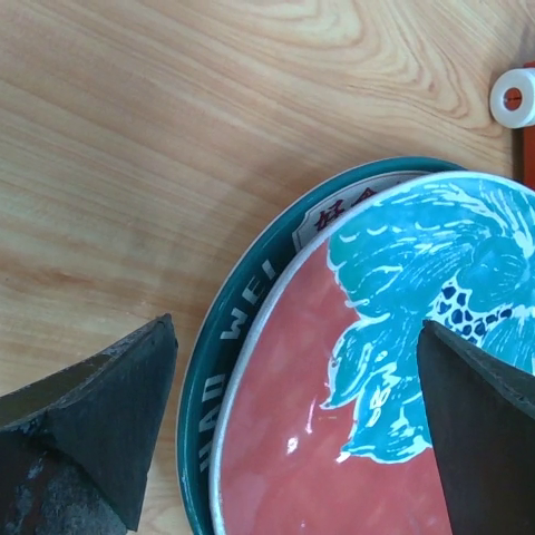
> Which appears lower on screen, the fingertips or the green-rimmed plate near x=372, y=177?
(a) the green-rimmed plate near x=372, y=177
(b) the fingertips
(b) the fingertips
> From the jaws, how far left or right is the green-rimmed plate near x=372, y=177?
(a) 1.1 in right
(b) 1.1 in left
(a) 1.1 in right
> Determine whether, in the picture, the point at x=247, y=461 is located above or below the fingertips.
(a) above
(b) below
(b) below
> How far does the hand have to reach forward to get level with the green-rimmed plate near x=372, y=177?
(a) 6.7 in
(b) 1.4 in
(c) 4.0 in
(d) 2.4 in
(d) 2.4 in
